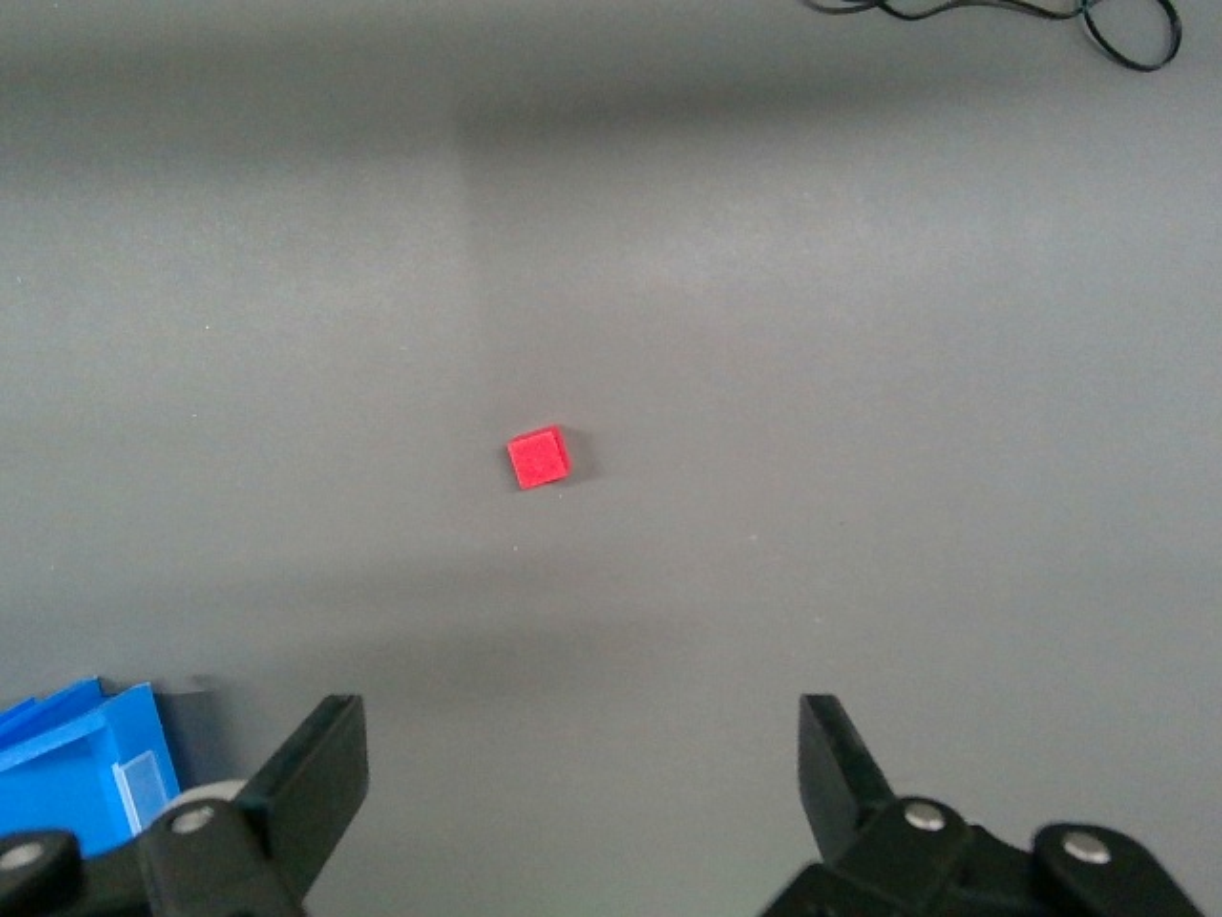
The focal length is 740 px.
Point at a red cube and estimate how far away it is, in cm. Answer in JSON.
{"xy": [537, 453], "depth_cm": 54.8}
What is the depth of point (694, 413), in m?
0.575
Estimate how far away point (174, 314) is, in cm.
57.1
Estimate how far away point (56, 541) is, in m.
0.605
